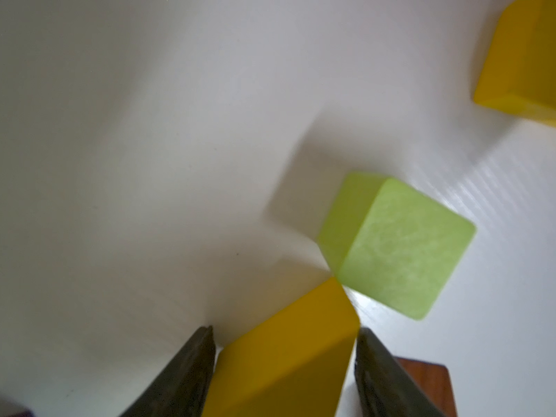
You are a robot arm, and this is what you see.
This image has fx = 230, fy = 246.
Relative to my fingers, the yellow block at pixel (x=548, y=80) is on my right.
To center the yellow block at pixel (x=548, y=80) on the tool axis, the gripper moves 0.07 m to the right and 0.09 m up.
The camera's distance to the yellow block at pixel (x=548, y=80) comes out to 0.07 m.
